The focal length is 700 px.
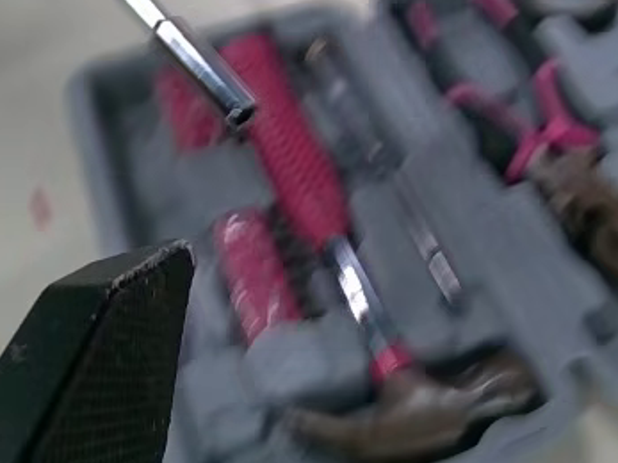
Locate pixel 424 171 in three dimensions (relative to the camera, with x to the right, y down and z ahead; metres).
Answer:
(0.041, -0.021, 0.242)

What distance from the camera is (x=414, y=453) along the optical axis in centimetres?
19.1

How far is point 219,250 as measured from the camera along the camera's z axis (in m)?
0.234

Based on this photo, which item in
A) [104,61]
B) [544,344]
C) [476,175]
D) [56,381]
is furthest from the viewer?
[104,61]

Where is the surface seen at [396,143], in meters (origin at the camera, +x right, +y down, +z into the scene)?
(0.032, -0.033, 0.252)

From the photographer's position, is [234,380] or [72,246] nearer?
[234,380]

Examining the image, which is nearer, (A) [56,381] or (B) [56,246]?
(A) [56,381]

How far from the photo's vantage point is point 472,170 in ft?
0.792

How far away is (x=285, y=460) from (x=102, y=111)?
0.510ft

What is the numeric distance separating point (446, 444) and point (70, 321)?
14.4cm

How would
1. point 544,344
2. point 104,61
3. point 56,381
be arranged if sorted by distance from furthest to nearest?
point 104,61, point 544,344, point 56,381

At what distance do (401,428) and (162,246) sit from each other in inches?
4.65

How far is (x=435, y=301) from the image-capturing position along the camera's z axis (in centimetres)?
21.8

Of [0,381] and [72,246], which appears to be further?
[72,246]

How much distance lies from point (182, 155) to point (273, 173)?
3.4cm

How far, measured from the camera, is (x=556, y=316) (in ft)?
0.684

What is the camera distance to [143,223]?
0.251 m

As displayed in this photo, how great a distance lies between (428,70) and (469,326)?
4.37 inches

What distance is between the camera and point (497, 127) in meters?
0.250

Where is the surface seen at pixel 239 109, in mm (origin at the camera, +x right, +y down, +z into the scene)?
(-16, -28, 162)

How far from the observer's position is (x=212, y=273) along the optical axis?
233 millimetres

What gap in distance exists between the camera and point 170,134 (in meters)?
0.270

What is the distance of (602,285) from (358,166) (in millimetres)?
95
